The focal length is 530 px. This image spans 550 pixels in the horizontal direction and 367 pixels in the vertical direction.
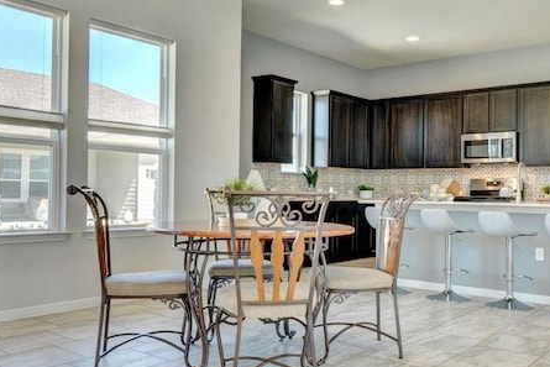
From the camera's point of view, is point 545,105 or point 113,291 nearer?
point 113,291

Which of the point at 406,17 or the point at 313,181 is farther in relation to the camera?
the point at 313,181

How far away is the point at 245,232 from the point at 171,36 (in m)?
3.26

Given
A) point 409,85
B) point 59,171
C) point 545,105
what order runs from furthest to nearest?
point 409,85
point 545,105
point 59,171

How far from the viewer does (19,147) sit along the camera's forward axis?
14.3ft

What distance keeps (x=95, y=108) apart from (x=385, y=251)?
2870mm

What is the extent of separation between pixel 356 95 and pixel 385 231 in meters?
5.86

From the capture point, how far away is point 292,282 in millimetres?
2578

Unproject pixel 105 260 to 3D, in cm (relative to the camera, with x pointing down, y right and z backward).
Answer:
(43, -95, -308)

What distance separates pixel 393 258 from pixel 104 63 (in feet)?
10.4

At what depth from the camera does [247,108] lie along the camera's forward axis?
696cm

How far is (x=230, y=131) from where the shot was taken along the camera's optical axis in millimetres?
5765

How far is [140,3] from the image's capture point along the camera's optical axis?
4997 mm

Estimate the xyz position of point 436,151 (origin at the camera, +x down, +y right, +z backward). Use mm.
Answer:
(-491, 2479, -8026)

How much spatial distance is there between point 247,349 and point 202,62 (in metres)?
3.17

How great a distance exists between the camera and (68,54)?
453 cm

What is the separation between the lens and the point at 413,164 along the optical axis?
8.28m

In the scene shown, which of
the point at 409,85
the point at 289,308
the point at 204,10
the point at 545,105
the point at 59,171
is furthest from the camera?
the point at 409,85

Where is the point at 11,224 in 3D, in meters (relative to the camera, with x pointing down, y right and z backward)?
(0.32, -2.05, -4.31)

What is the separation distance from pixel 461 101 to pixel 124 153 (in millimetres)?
5074

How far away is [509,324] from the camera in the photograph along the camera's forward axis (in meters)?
4.09

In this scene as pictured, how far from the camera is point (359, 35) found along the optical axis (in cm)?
711

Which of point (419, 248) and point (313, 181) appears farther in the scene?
point (313, 181)
